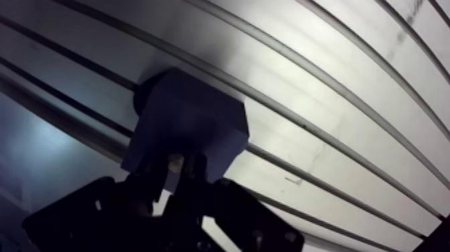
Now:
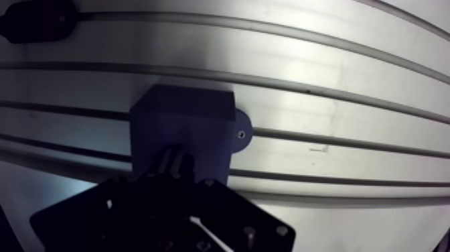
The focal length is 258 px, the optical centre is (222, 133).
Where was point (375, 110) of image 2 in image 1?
[354, 164]
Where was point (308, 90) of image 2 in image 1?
[304, 125]
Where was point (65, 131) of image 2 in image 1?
[60, 74]
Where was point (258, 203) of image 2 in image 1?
hidden
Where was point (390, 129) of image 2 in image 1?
[360, 184]
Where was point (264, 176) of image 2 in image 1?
hidden
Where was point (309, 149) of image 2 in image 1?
[284, 177]
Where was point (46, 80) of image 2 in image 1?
[63, 16]
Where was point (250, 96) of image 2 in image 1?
[253, 111]
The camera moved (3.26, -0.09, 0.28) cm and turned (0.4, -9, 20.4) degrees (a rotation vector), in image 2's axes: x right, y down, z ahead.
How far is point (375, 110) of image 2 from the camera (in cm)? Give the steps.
Same point in image 1: (354, 164)
Lens distortion: too large to triangulate
Depth by eye ~ 23.6 cm
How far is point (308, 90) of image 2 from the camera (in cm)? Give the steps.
Same point in image 1: (304, 125)
Lens distortion: too large to triangulate
Depth by eye ~ 23.6 cm
